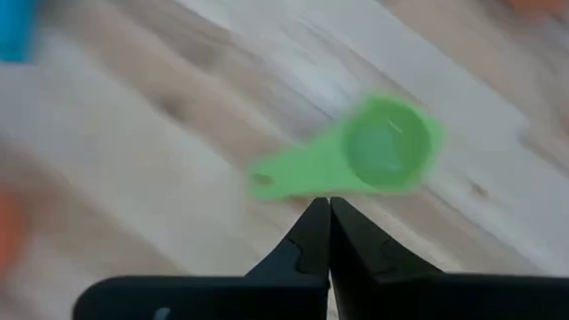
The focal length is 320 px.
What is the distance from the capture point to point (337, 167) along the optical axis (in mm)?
219

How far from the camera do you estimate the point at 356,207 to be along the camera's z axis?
0.255 metres

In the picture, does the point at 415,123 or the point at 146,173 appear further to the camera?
the point at 146,173

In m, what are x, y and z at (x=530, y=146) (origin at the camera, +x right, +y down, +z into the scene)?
(0.204, -0.011, 0.255)

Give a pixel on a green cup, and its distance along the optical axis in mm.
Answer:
(371, 155), 242 mm

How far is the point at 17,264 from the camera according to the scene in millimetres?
252

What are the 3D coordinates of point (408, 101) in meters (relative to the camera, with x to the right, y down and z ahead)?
(0.102, -0.048, 0.258)

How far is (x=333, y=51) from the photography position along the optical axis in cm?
26.0

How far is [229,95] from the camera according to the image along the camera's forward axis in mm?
258

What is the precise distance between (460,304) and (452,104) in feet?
0.860

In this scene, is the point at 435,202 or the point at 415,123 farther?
the point at 435,202

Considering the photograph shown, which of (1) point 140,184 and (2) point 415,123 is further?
(1) point 140,184

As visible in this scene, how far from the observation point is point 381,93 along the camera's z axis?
25.8 cm

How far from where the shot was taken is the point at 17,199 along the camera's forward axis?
0.254 meters

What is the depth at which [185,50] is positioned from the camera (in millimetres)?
259

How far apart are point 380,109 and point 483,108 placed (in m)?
0.098

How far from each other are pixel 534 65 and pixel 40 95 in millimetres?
404

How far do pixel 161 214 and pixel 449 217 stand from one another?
0.229 metres
